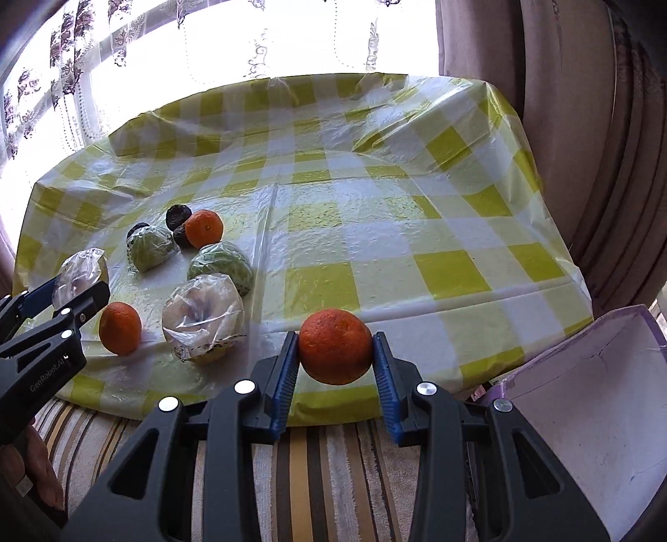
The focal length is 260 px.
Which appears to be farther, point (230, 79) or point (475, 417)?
point (230, 79)

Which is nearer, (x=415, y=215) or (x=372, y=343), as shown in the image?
(x=372, y=343)

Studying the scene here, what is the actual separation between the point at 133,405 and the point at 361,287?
0.209m

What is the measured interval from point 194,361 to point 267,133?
1.687ft

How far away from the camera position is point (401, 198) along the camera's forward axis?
0.304 m

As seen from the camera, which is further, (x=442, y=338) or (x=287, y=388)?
(x=442, y=338)

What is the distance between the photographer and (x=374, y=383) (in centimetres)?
14.8

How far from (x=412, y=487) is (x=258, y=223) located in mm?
286

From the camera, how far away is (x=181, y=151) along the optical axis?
46.4 cm

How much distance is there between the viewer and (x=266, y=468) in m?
0.118

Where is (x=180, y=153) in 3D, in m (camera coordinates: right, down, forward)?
(-0.359, -0.285, 0.464)

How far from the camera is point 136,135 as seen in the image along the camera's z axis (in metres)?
0.425

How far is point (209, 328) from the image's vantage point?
0.146 m

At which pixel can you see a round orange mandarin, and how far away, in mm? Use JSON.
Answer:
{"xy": [334, 351], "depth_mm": 109}

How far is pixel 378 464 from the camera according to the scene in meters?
0.125

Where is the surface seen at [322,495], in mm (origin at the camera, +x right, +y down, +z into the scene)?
(-7, 122, 104)

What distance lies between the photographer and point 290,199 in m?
0.316
